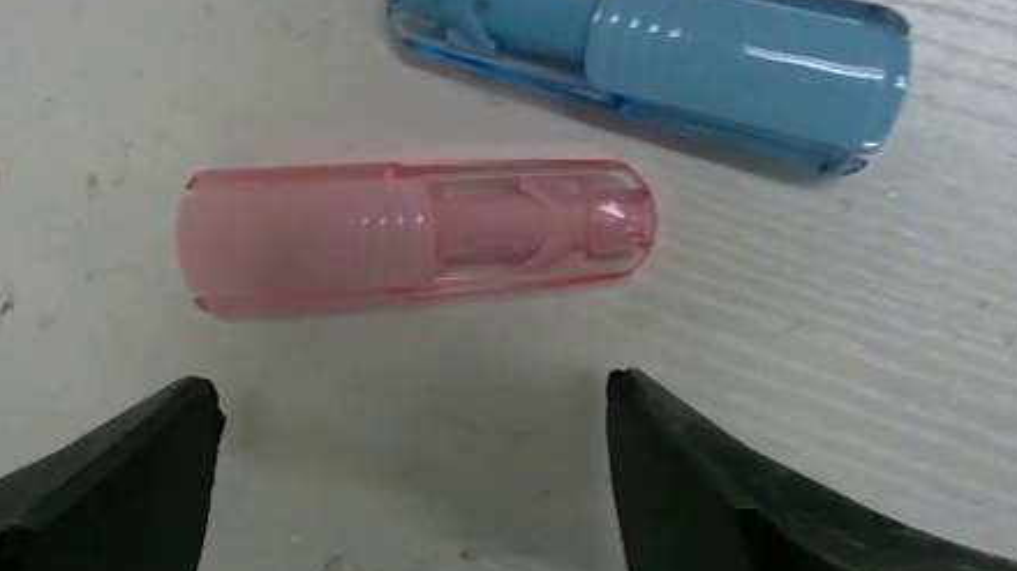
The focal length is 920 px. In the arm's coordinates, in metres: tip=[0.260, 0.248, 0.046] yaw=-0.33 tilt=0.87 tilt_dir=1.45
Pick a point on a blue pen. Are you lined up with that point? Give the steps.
Blue pen: at (787, 72)
Going straight down, the gripper lands at: (442, 375)
Gap right in the picture ≈ 0.059 m
Gap up in the picture ≈ 0.050 m
Picture right, in the arm's axes = (cos(yaw), sin(yaw)) = (cos(-0.33), sin(-0.33)) = (0.946, -0.324)
Picture up, in the arm's axes = (-sin(yaw), cos(yaw)) = (0.324, 0.946)
Move = gap right × picture right + gap up × picture up = 0.059 × (0.946, -0.324) + 0.050 × (0.324, 0.946) = (0.072, 0.028) m
Target = tip + move = (0.260, 0.248) + (0.072, 0.028) = (0.332, 0.276) m
Distance to move = √(0.072² + 0.028²) = 0.077 m
Lined up (within 0.02 m)? 0.077 ≥ 0.02, so no
